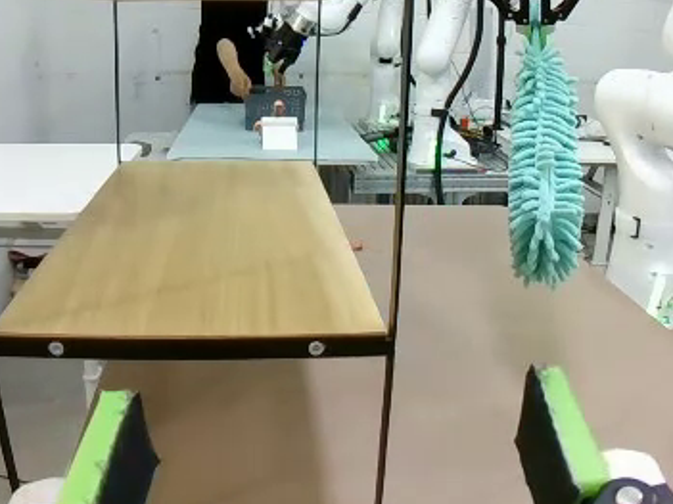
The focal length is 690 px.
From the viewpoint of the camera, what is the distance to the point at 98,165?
1360 millimetres

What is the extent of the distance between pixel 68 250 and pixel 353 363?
30.3cm

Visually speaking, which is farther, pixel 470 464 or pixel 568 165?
pixel 568 165

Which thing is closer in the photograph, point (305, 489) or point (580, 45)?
point (305, 489)

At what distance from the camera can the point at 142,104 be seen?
3482mm

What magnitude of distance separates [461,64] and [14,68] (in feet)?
6.67

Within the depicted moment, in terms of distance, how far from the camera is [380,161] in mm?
2225

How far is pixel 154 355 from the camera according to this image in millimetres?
324

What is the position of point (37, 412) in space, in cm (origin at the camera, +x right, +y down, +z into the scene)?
(-90.9, 50.5, 195.2)

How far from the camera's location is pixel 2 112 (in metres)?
2.72

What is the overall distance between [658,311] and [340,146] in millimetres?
1282

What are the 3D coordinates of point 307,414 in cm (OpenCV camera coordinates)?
(-2.2, 13.2, 54.8)

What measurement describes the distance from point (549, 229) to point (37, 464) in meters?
1.62

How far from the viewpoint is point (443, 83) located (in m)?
2.07

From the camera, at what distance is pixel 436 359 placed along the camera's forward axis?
64.8cm

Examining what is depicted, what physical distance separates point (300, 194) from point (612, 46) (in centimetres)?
380.4

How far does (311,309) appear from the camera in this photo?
0.36 m

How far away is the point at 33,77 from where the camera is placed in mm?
3162

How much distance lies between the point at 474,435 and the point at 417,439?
0.05m

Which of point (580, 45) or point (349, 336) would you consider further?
point (580, 45)

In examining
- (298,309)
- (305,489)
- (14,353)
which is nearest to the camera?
(14,353)

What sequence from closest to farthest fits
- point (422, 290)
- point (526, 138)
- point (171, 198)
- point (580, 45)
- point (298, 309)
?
point (298, 309) → point (171, 198) → point (526, 138) → point (422, 290) → point (580, 45)

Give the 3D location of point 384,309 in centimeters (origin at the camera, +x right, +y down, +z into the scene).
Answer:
(5.2, 6.3, 74.9)
